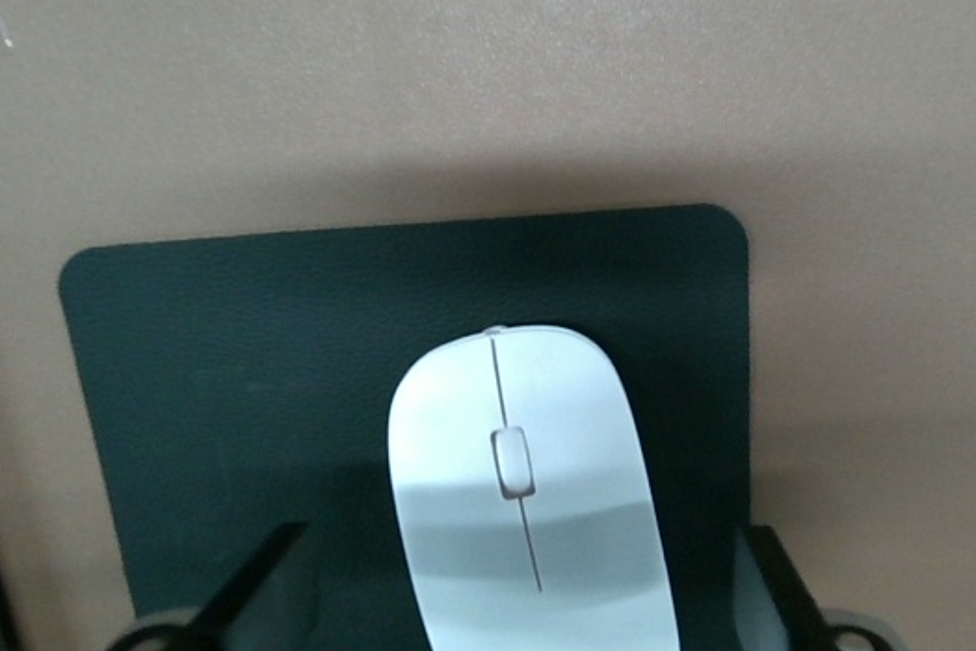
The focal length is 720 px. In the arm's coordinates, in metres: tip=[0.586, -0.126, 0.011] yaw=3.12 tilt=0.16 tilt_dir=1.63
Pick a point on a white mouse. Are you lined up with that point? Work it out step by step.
White mouse: pixel (530, 523)
Going straight down, the gripper lands at: (527, 542)
Gap right in the picture ≈ 0.001 m
Gap up in the picture ≈ 0.005 m
Picture right, in the arm's axes = (cos(yaw), sin(yaw)) = (cos(3.12), sin(3.12)) = (-1.000, 0.022)
Picture up, in the arm's axes = (-sin(yaw), cos(yaw)) = (-0.022, -1.000)
Move = gap right × picture right + gap up × picture up = 0.001 × (-1.000, 0.022) + 0.005 × (-0.022, -1.000) = (-0.001, -0.005) m
New position = tip + move = (0.586, -0.126) + (-0.001, -0.005) = (0.585, -0.131) m
Length of the move = √((-0.001)² + (-0.005)²) = 0.005 m
Lined up (within 0.02 m)? 0.005 < 0.02, so yes
